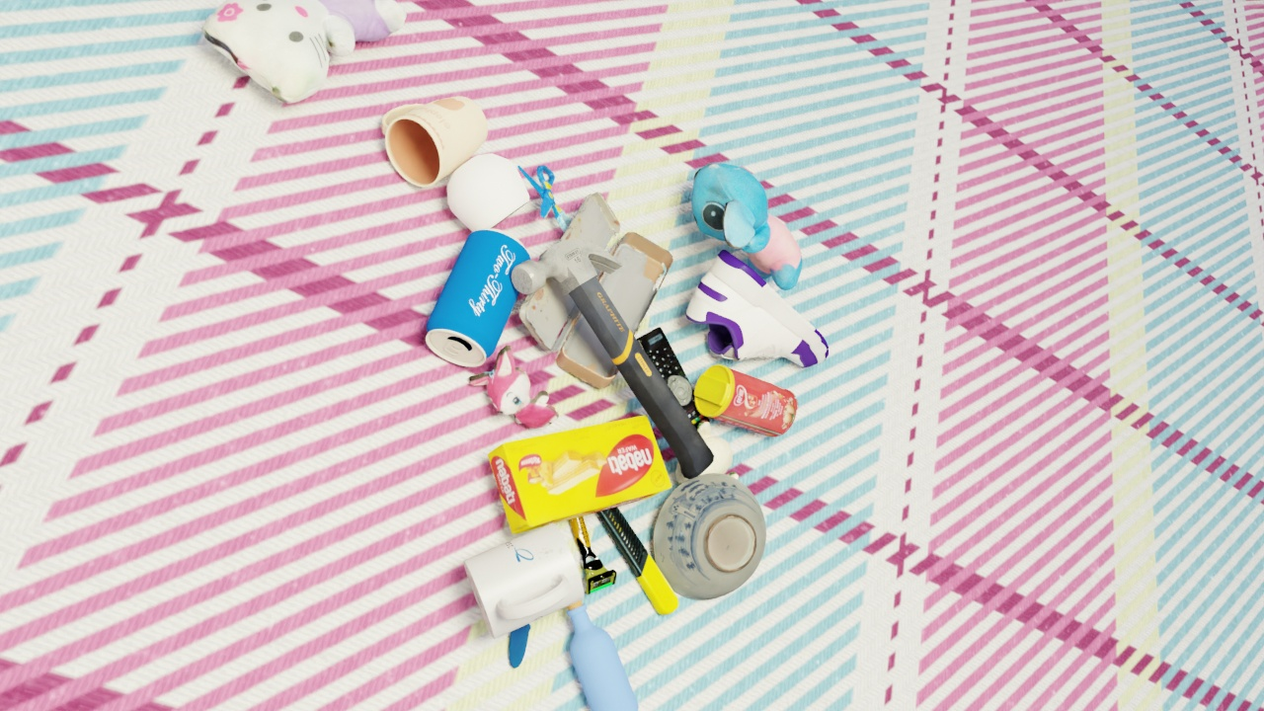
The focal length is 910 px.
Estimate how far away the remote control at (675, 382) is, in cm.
113.9
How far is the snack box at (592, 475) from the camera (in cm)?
100.4
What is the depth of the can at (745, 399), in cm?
114.7
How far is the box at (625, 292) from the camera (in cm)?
110.6
